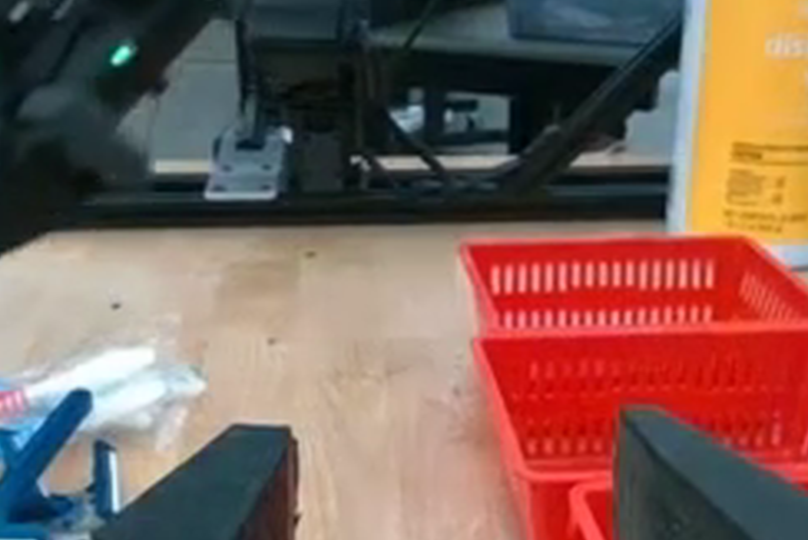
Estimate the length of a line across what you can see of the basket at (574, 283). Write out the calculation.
Actual size ≈ 15.4 cm
Edges: (472, 287), (797, 278)
Size in the image = √((797 - 472)² + (287 - 278)²) = 325 px
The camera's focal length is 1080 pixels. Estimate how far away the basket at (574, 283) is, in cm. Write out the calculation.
Depth = focal length · actual size / size in the image = 1080 · 15.4 / 325 = 51.2 cm
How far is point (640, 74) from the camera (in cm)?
73.6
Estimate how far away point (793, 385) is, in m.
0.455
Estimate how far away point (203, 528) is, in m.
0.076
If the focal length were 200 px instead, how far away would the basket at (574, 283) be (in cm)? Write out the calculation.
Depth = focal length · actual size / size in the image = 200 · 15.4 / 325 = 9.5 cm
